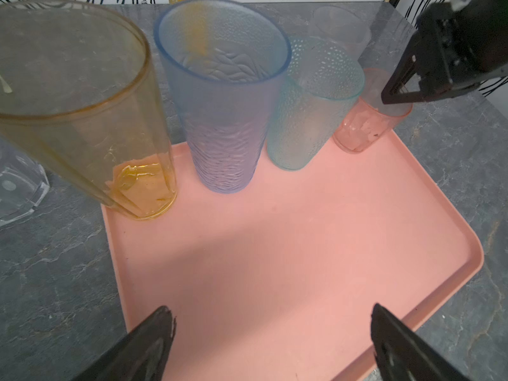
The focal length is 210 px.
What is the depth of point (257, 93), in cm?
12.5
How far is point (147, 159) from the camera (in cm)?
14.0
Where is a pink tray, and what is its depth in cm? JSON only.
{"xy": [271, 265], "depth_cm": 21.7}
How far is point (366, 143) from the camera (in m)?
0.280
